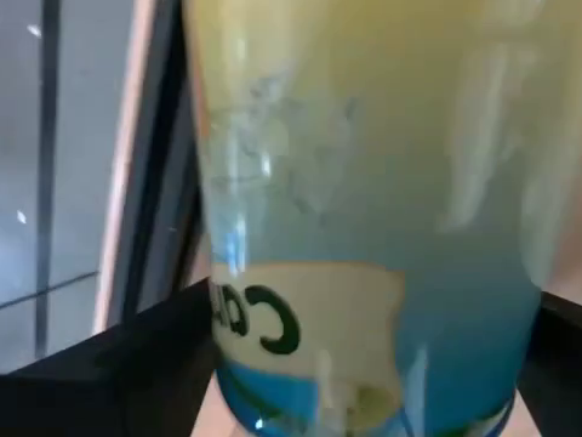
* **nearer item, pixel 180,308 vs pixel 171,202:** pixel 180,308
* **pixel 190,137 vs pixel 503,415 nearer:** pixel 503,415
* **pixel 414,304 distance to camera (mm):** 60
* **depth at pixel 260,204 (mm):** 62
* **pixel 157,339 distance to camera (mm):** 71
